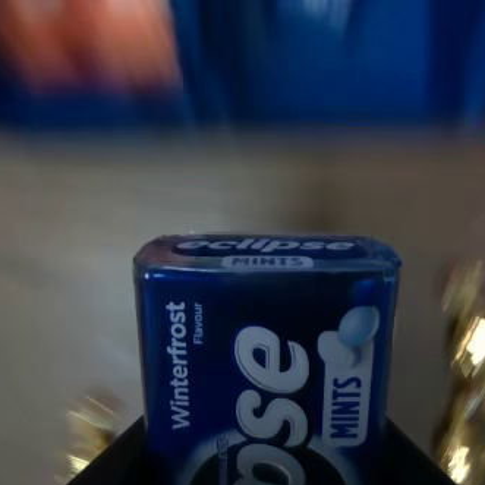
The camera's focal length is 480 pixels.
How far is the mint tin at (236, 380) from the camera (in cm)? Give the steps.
True span ≈ 3.5 cm
Endpoints: (144, 380), (387, 380)
Span in pixels = 387 - 144 = 243 px
Depth = focal length * true span / span in pixels = 480 * 3.5 / 243 = 6.9 cm
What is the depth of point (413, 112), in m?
0.194
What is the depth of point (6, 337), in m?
0.206
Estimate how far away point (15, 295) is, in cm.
20.6
